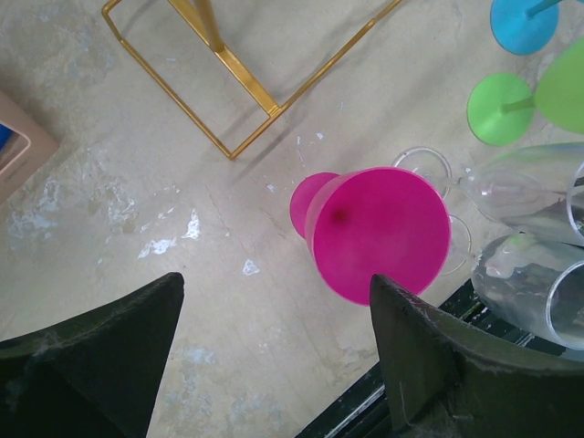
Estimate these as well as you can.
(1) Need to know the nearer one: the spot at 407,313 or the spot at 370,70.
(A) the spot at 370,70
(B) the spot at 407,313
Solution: B
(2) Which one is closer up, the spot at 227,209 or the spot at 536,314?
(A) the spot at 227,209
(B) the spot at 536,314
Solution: B
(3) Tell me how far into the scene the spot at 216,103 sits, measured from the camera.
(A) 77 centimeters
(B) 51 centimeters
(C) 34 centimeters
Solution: C
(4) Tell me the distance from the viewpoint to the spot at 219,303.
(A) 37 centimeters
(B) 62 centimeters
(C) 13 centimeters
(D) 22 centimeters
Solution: A
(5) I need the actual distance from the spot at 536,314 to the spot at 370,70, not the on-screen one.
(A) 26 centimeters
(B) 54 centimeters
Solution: A
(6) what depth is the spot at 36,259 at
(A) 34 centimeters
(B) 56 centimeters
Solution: A
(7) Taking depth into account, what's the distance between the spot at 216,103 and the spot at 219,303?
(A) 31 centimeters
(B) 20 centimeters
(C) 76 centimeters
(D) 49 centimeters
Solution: B
